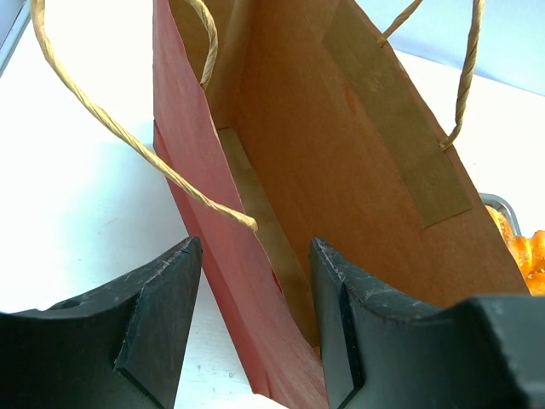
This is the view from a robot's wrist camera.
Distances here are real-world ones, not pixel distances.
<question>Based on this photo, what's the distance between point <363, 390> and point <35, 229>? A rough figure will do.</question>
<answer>15 inches.</answer>
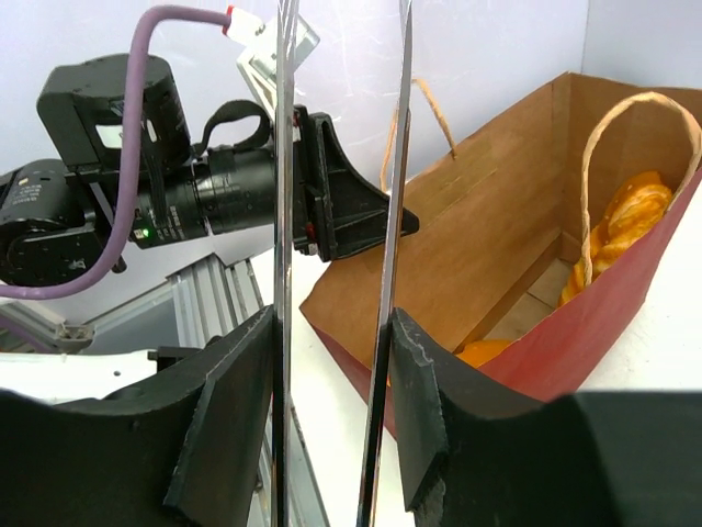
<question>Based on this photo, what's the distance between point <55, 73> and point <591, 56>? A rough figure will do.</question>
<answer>33 inches.</answer>
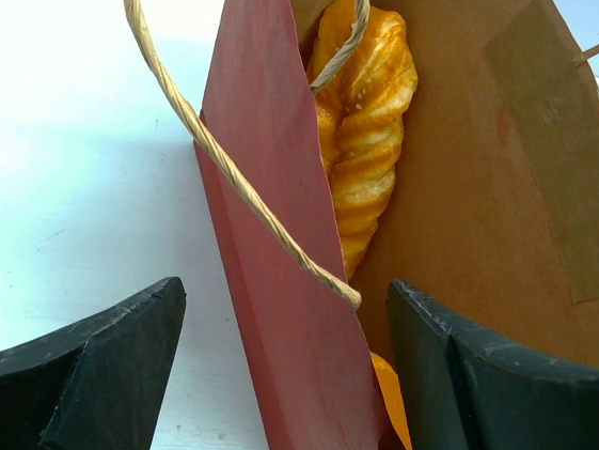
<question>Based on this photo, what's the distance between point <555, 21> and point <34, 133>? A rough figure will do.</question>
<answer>15 inches.</answer>
